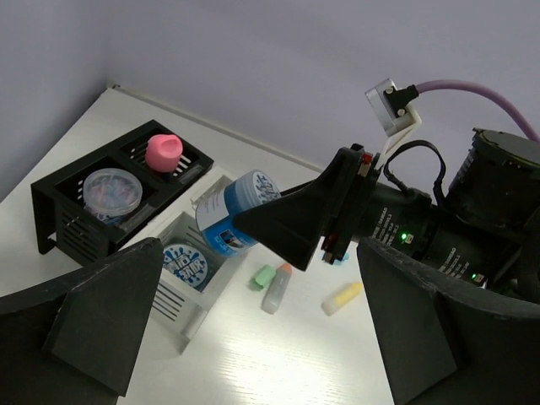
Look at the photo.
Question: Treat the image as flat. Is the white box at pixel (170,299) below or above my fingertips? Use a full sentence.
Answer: In the image, the white box at pixel (170,299) is below the fingertips.

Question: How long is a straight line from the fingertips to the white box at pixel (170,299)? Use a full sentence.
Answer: Measured at the fingertips, my distance to the white box at pixel (170,299) is 23.6cm.

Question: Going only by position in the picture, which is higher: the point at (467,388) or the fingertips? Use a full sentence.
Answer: In the picture, the fingertips appear higher than the point at (467,388).

